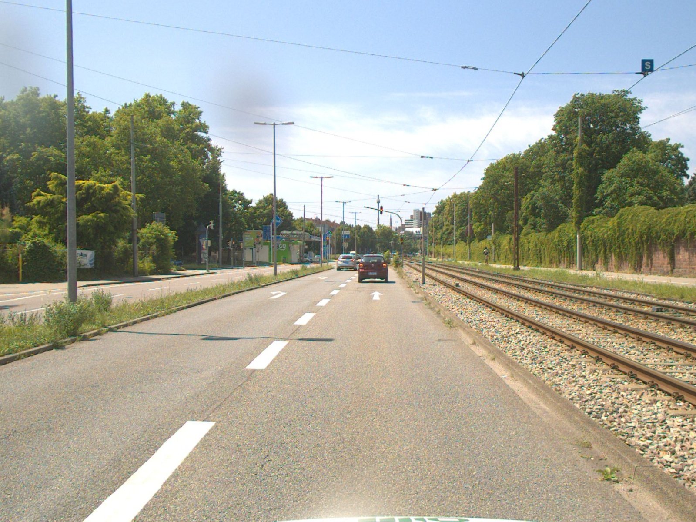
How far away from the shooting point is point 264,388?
7896 mm

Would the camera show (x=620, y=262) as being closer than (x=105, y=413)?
No

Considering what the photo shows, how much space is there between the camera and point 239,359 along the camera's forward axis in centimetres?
986

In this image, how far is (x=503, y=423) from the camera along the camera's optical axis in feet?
20.4

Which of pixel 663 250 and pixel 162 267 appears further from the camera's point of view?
pixel 162 267

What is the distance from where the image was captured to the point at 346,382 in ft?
26.6

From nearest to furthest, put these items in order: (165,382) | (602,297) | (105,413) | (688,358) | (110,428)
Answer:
(110,428) < (105,413) < (165,382) < (688,358) < (602,297)

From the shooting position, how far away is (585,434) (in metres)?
5.88

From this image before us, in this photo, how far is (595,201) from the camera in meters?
58.0

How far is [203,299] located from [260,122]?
831 inches

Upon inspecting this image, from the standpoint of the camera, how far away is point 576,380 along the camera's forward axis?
8.09 metres

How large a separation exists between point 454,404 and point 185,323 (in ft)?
30.9

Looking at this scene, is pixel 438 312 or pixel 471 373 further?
pixel 438 312

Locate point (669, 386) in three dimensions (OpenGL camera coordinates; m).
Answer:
(3.43, -1.29, -7.39)

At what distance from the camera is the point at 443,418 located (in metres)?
6.42

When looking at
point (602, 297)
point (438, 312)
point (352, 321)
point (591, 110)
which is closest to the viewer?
point (352, 321)

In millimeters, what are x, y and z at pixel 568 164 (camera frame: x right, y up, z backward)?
(18382, 7694, -57845)

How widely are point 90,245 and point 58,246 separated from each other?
2654 mm

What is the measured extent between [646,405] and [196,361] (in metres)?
5.92

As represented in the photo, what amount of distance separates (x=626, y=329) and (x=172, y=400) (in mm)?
9044

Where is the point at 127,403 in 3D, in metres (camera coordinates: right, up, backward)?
(-2.21, -1.36, -7.14)

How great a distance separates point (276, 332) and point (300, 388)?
5341 millimetres

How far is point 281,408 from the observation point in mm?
6874
